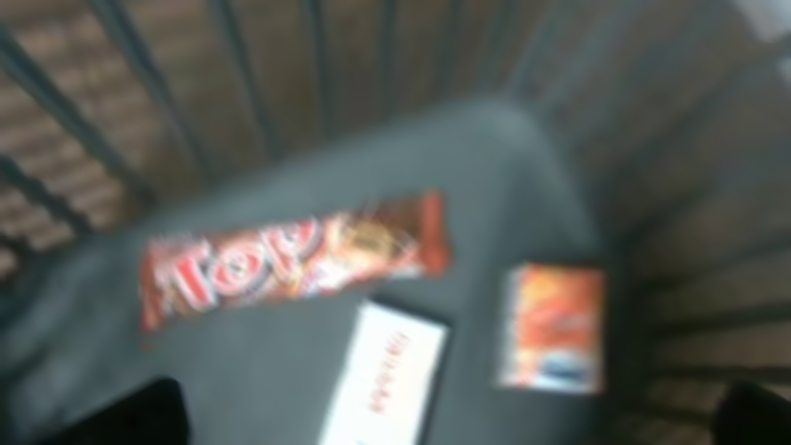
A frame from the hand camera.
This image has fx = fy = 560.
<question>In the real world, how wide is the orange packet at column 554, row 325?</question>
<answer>5.9 cm.</answer>
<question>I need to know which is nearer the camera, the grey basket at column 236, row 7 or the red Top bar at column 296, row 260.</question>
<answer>The grey basket.</answer>
